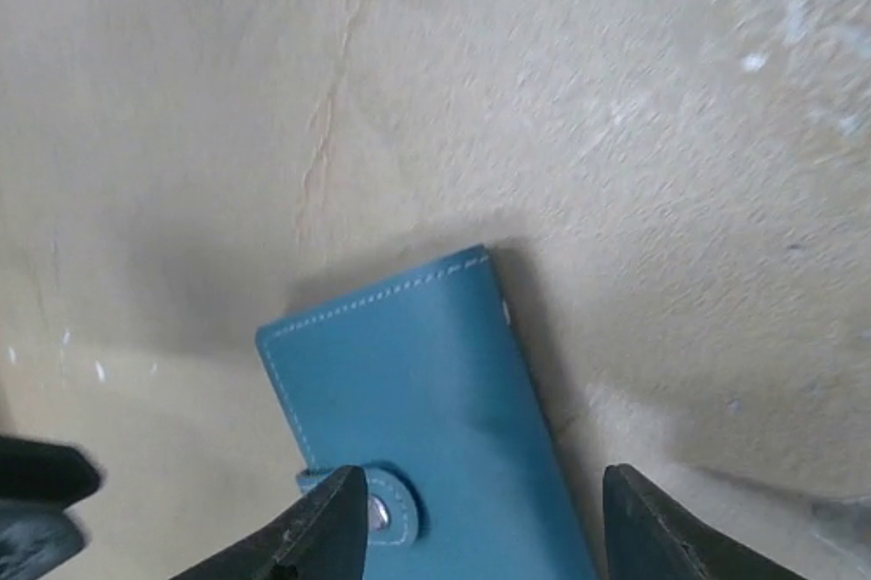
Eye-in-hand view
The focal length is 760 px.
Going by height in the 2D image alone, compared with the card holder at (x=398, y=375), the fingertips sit lower.
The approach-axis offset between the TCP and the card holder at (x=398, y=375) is 0.030 m.
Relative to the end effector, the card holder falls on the left.
